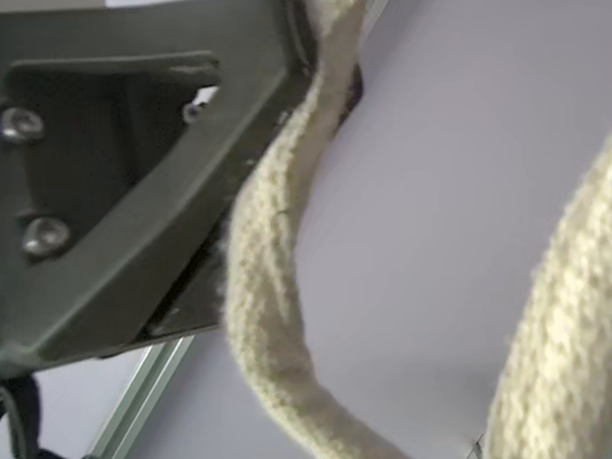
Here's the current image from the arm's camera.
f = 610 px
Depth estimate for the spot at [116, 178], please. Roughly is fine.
Roughly 0.15 m from the viewpoint.
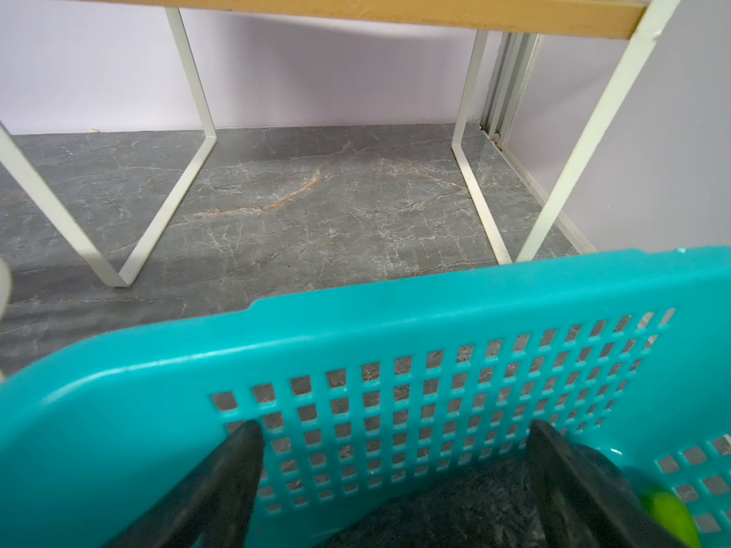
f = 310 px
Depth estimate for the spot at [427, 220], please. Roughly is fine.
Roughly 0.28 m from the viewpoint.
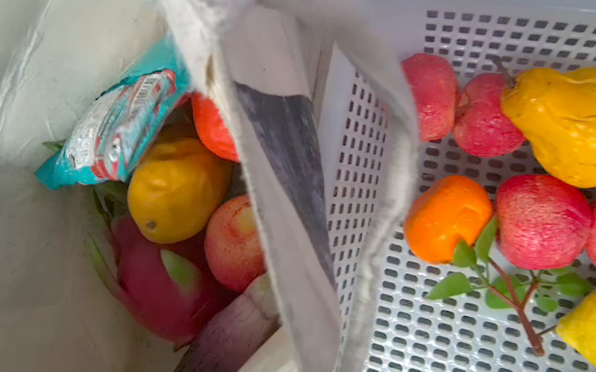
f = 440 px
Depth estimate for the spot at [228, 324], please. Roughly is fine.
Roughly 0.29 m from the viewpoint.
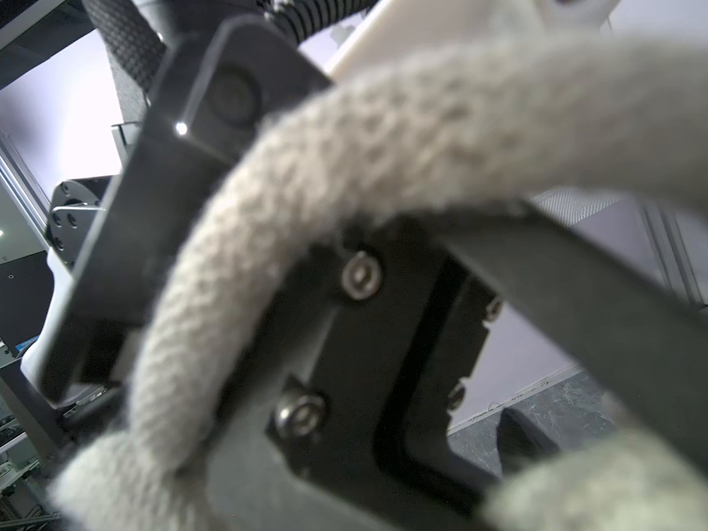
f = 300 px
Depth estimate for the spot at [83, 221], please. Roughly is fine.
Roughly 0.15 m from the viewpoint.
